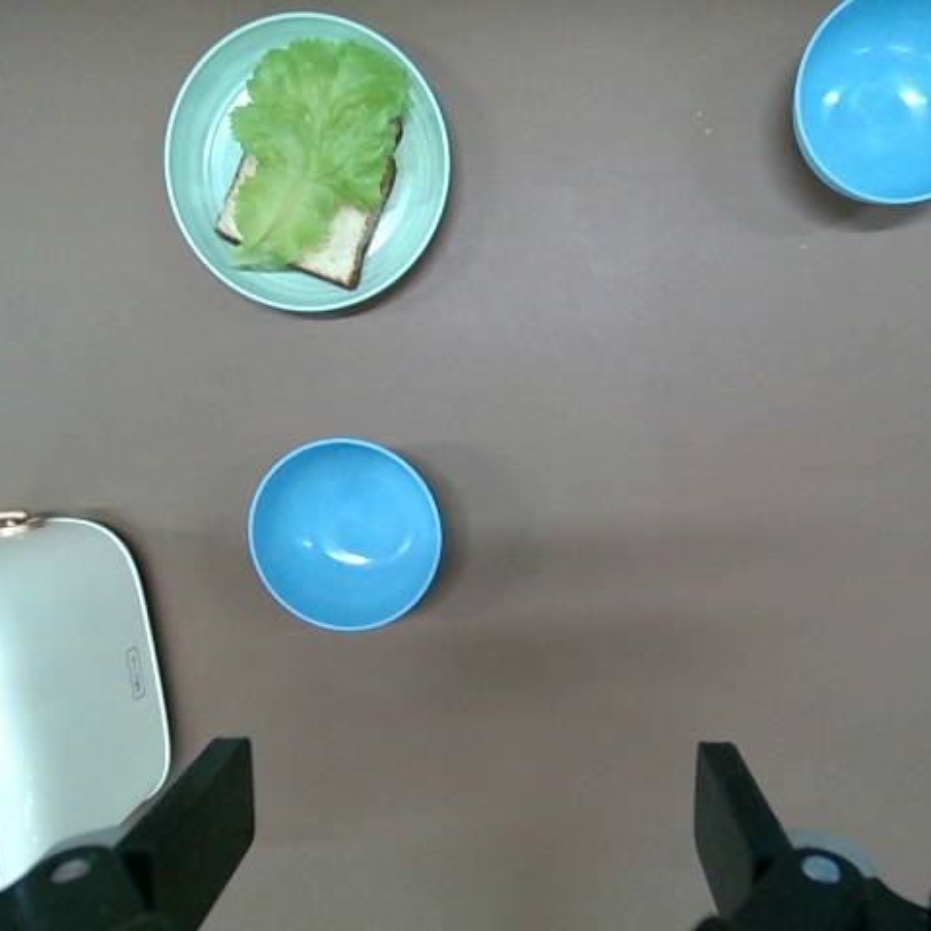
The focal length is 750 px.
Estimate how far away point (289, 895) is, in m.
0.613
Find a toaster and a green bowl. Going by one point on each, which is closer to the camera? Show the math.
Toaster: pixel (35, 732), depth ≈ 44.1 cm
Green bowl: pixel (202, 150), depth ≈ 53.2 cm
Depths: 44.1 < 53.2
Answer: toaster
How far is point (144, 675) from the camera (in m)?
0.558
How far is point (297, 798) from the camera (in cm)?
60.2
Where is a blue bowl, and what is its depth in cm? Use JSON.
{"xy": [904, 82], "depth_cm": 50.7}
